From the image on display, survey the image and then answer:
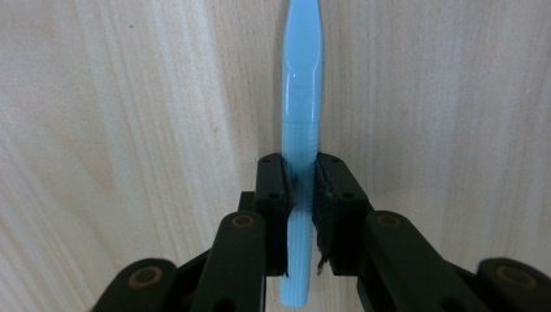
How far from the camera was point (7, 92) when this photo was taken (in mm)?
98

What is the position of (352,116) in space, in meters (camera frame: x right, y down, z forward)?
(0.028, -0.014, 0.102)

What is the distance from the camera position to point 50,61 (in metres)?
0.10

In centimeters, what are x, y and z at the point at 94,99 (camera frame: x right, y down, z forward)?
(-6.4, -2.0, 9.9)

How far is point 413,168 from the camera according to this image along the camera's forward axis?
110 millimetres

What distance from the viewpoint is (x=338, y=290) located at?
5.26 inches

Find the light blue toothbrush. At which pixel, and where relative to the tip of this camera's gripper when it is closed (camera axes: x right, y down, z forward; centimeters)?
(299, 117), offset (-0.2, -1.9, -2.9)

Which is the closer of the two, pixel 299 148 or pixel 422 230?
pixel 299 148

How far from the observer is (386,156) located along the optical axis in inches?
4.26

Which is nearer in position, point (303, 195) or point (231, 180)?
point (303, 195)

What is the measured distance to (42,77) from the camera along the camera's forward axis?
9.6 centimetres

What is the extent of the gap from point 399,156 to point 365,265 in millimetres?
53

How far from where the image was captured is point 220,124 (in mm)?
103

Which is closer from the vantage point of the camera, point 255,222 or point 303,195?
point 255,222

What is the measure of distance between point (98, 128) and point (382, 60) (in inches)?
4.11

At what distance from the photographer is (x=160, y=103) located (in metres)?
0.10

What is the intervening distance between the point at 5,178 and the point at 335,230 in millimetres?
129

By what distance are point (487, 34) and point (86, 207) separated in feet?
0.53
